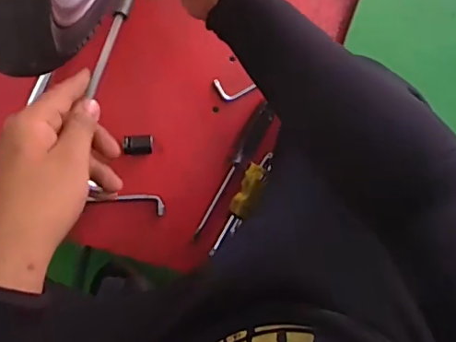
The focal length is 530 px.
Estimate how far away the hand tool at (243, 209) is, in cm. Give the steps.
Edge pixels: (271, 152), (209, 256)
Actual size across the view ≈ 16.5 cm
Size in the image = √((271 − 209)² + (256 − 152)²) = 121 px
Distance = focal length × actual size / size in the image = 530 × 16.5 / 121 = 72.3 cm
